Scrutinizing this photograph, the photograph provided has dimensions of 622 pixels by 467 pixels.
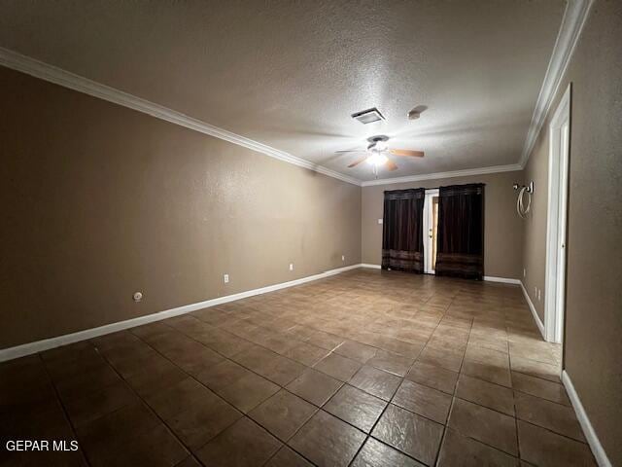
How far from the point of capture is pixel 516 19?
1.63 m

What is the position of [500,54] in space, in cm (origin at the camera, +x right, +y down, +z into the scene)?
(152, -143, 196)

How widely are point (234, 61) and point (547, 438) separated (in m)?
3.33

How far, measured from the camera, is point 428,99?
2643 millimetres

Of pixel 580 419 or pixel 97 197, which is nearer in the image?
pixel 580 419

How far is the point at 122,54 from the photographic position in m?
2.03

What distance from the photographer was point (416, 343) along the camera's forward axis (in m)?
2.43

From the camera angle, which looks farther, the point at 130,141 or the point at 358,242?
the point at 358,242

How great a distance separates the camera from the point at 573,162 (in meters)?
1.66

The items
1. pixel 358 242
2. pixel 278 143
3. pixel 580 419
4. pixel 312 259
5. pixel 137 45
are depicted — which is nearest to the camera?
pixel 580 419

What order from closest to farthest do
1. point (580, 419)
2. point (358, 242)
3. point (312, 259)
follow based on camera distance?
point (580, 419) → point (312, 259) → point (358, 242)

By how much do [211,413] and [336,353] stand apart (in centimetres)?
113

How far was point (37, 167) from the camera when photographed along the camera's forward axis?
2.20 metres

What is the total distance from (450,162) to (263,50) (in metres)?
4.49

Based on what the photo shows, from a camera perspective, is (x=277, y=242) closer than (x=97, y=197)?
No

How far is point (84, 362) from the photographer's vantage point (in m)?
2.06

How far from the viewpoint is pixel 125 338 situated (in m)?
2.50

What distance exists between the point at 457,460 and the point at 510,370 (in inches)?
47.8

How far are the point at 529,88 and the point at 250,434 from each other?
12.1ft

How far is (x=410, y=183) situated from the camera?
6422mm

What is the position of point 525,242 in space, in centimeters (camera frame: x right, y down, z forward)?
(399, 17, 454)

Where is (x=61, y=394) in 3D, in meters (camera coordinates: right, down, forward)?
(-1.71, 1.10, 1.67)

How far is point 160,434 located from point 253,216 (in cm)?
310
